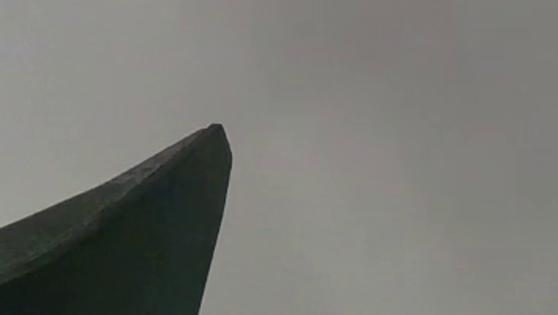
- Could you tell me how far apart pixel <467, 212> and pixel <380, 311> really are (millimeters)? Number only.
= 43
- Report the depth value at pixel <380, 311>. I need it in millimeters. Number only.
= 229
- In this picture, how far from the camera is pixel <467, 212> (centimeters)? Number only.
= 22.2
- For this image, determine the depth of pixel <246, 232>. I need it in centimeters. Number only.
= 24.5
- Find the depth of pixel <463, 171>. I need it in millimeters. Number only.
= 223
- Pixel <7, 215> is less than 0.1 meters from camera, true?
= nope
